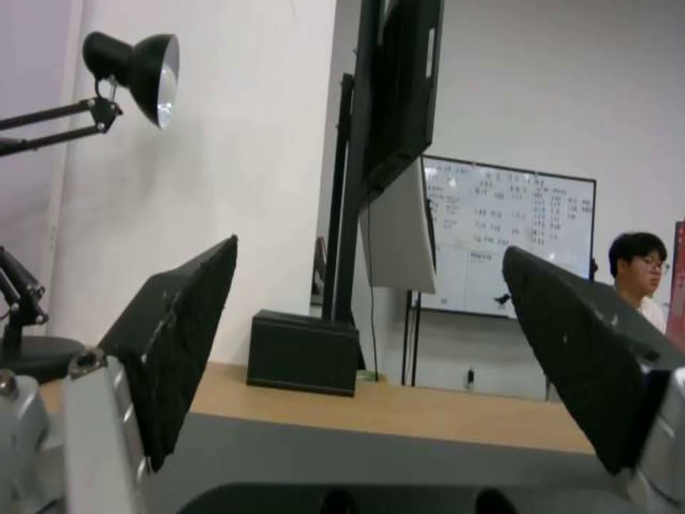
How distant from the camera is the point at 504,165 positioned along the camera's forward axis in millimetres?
2915

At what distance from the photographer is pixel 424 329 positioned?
2.963m

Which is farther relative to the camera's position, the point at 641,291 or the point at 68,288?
the point at 641,291

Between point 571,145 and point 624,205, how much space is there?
613 mm

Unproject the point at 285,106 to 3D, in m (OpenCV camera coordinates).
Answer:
(-0.126, -0.265, 0.800)

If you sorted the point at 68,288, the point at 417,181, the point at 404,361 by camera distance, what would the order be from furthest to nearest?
1. the point at 404,361
2. the point at 417,181
3. the point at 68,288

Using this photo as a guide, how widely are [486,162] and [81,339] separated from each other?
2.897 metres

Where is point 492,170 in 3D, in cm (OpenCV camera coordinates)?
(125.8, -55.6, 286.2)

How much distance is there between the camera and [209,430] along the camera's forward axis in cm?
43.7

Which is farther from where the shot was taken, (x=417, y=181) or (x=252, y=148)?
(x=417, y=181)

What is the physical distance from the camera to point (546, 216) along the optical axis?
2.911 m

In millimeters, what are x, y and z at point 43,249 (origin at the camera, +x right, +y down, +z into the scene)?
(-614, -16, 715)

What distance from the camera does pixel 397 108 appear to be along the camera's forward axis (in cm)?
84.7

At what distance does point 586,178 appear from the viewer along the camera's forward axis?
294.8 centimetres

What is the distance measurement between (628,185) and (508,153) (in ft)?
3.644

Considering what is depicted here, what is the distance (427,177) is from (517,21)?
1299 millimetres

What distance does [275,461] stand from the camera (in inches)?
15.26

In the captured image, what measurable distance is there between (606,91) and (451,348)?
2147 millimetres

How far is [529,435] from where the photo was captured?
59.9cm

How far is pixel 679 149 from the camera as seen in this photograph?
3013mm

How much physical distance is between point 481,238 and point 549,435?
2.406 metres

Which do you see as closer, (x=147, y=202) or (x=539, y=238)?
(x=147, y=202)

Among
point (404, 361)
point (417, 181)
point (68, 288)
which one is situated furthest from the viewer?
point (404, 361)
